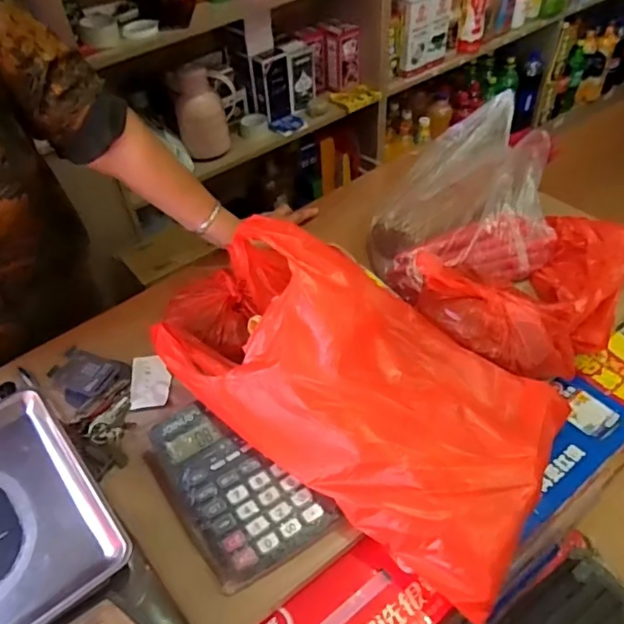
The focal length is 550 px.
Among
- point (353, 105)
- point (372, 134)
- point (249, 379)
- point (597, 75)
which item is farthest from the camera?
point (597, 75)

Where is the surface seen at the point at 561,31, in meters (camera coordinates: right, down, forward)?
(0.958, -1.072, 2.249)

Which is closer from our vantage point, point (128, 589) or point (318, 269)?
point (128, 589)

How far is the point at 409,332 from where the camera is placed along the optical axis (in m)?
0.634

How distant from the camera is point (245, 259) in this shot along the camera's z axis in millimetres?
669

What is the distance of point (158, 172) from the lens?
30.48 inches

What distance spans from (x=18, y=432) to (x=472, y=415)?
469 millimetres

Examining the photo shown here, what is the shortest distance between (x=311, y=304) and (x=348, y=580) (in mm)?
292

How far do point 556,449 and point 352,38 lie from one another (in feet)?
4.857

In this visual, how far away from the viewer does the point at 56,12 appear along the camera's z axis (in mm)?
1150

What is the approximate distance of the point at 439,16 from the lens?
5.904ft

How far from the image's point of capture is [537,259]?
2.707ft

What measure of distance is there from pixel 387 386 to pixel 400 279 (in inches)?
9.90

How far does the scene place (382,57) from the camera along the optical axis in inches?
68.67

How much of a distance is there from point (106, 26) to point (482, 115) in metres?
0.905

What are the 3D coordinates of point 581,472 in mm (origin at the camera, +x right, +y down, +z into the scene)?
(307, 185, 623)

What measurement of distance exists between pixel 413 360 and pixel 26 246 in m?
0.515

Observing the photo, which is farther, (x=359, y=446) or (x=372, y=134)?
(x=372, y=134)

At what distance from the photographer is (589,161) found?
2.487m

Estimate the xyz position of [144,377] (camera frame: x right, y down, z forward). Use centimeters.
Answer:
(-22.4, 8.8, 71.5)

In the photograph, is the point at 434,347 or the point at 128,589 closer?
the point at 128,589

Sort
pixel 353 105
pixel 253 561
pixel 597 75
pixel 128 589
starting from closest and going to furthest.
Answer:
pixel 128 589, pixel 253 561, pixel 353 105, pixel 597 75

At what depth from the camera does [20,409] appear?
1.806 ft
